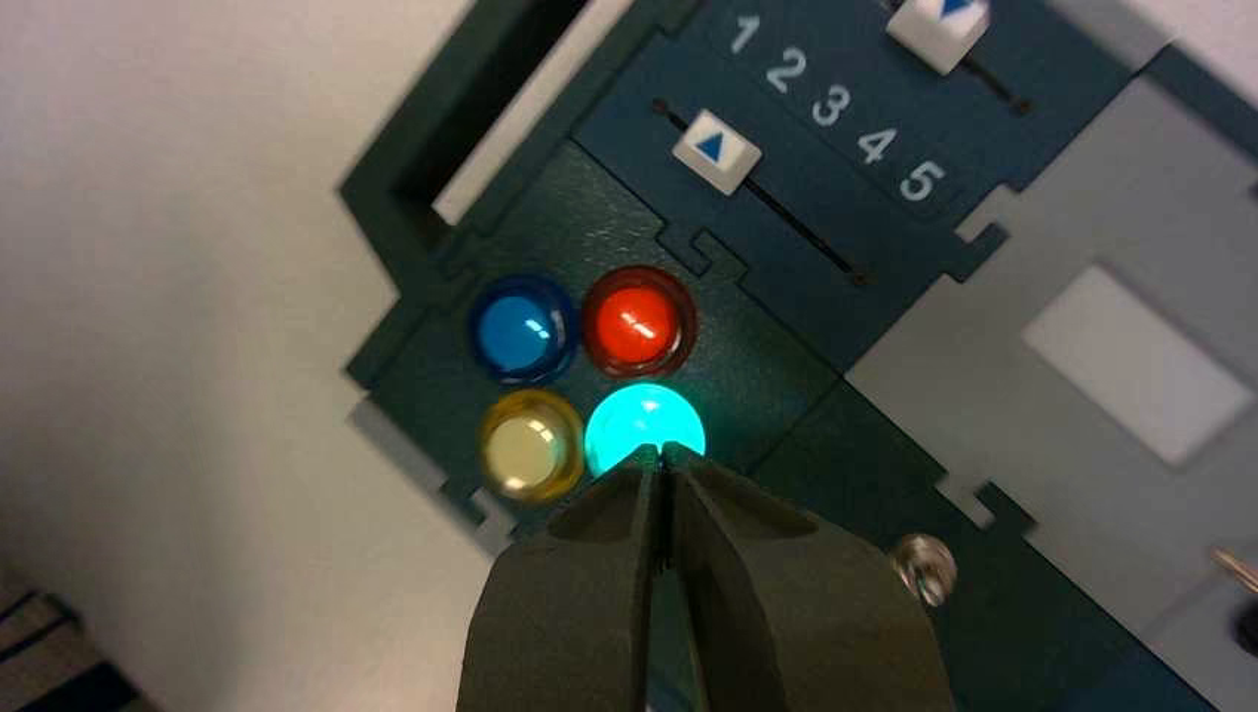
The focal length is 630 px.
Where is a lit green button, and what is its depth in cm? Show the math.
Pixel: (641, 422)
Edge pixels: (585, 435), (696, 413)
Apparent span = √((696 - 585)² + (435 - 413)²) = 113 px
True span ≈ 3.1 cm
Depth = focal length · true span / apparent span = 630 · 3.1 / 113 = 17.3 cm
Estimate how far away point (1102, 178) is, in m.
0.151
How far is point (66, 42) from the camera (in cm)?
30.3
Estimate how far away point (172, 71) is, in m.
0.293
